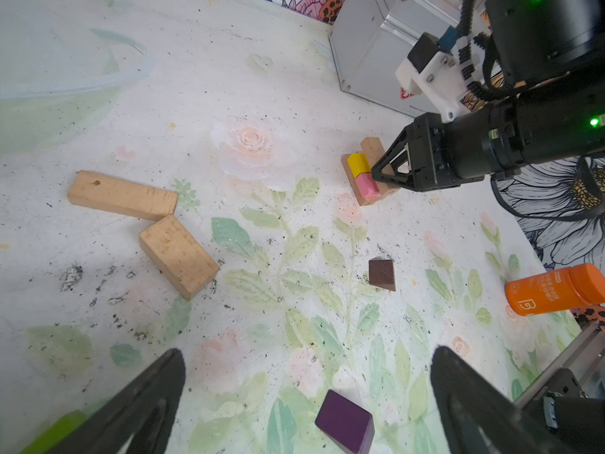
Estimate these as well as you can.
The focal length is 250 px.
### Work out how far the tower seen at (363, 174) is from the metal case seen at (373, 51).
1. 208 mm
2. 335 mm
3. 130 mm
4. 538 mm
1. 208 mm

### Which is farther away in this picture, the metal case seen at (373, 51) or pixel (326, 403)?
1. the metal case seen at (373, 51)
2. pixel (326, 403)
1. the metal case seen at (373, 51)

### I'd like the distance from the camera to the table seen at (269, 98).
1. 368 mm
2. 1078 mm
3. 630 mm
1. 368 mm

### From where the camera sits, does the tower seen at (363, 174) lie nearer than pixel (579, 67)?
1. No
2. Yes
1. No

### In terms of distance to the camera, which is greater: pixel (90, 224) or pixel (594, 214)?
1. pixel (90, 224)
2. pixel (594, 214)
2. pixel (594, 214)

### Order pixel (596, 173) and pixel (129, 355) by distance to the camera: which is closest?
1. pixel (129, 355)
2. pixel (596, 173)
1. pixel (129, 355)

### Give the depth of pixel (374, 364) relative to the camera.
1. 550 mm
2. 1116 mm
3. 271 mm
3. 271 mm

